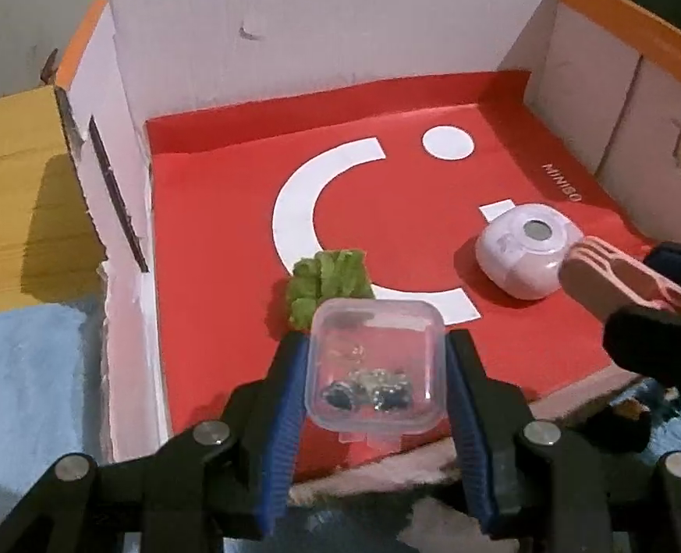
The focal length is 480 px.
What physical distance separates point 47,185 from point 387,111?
0.230 metres

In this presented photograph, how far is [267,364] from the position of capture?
0.625 feet

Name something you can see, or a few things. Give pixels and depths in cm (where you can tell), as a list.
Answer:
- open cardboard box (313, 48): 24.9 cm
- peg (617, 278): 11.4 cm
- small clear plastic box (375, 372)

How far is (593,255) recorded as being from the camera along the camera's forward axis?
0.114 metres

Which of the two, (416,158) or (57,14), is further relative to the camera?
(57,14)

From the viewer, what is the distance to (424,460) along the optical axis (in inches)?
5.51

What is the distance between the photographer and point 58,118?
0.314m

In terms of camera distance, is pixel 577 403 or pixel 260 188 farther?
pixel 260 188

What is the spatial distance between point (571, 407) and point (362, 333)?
73mm

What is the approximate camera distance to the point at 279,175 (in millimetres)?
262

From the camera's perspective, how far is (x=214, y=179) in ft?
0.849

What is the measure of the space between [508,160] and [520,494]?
24.3 centimetres

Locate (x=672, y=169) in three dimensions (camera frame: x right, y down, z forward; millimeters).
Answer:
(181, -54, 210)

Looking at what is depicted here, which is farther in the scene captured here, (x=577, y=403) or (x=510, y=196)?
(x=510, y=196)

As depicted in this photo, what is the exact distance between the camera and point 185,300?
0.689 ft

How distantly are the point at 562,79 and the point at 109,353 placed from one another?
1.006 feet

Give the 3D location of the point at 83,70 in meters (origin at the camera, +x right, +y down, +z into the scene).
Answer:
(-0.094, -0.070, 0.142)

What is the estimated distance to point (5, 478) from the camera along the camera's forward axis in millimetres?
153
